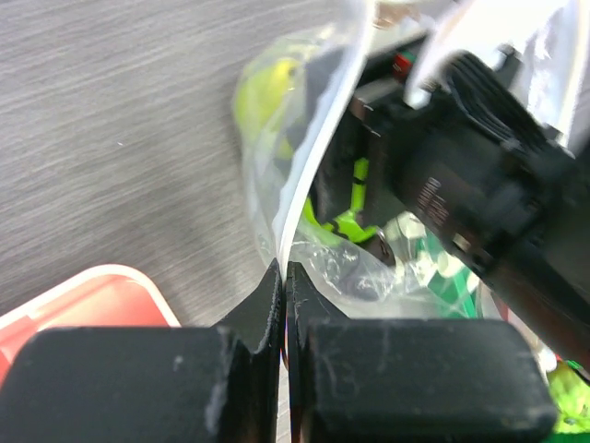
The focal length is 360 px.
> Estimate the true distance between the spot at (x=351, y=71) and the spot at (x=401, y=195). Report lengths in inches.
2.5 in
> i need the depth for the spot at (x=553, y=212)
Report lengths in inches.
4.7 in
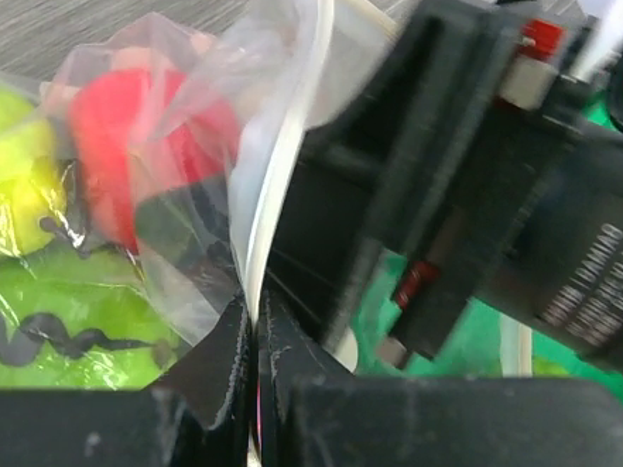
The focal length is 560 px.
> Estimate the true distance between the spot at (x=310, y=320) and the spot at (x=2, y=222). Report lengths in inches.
5.5 in
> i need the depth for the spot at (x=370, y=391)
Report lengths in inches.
1.4 in
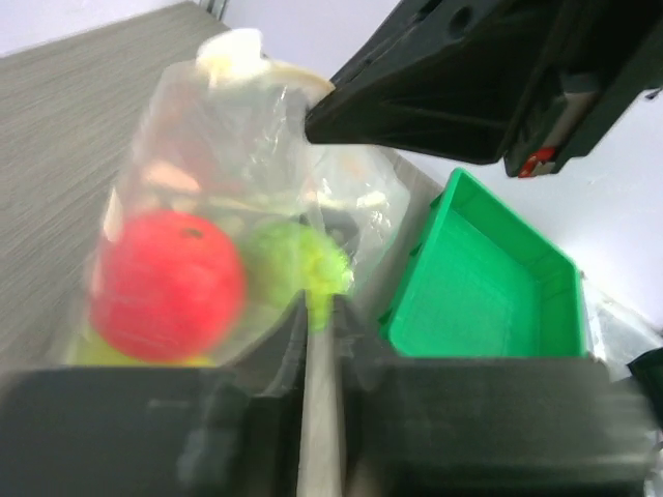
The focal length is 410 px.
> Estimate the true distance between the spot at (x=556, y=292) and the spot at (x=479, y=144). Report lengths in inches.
21.0 in
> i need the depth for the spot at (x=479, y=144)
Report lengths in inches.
6.3 in
